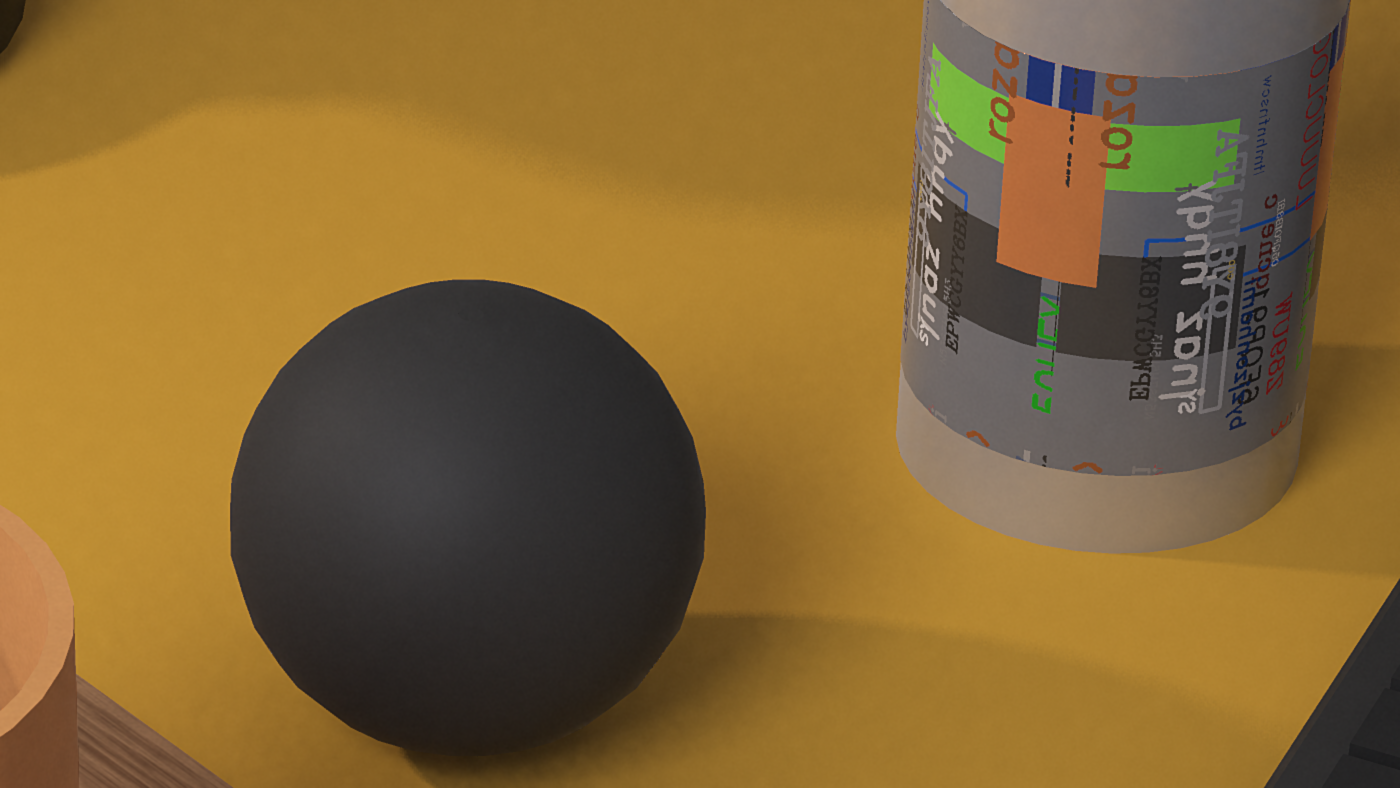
Let me know the depth of the spot at (1063, 422). Give it in centimetres. A rough figure will do. Spell it out. Eighty-six centimetres
Distance, the ball at (467, 518) to the spot at (528, 717)? Give it in centimetres. A rough figure will do. Spell it out. Four centimetres
Let me know the depth of the spot at (663, 544). Give it in centimetres. A rough figure will do. Spell it out. Seventy-nine centimetres
Check whether the distance from the camera to the ball at (467, 518) exceeds 100 centimetres. (Y/N) N
What is the direct line distance between the spot at (941, 115) and the spot at (330, 652)? Give it in centimetres. A rough figure will do. Spell it out. Fourteen centimetres
What's the depth of the spot at (330, 652) in this frame? Give it in centimetres. A rough figure will do. Spell it out. Seventy-nine centimetres
what is distance of the spot at (528, 717) to the camera
Give it in centimetres. A rough figure will do. Spell it out. Seventy-nine centimetres
Given the spot at (1199, 112) and the spot at (1348, 116), return the one farther from the camera. The spot at (1348, 116)
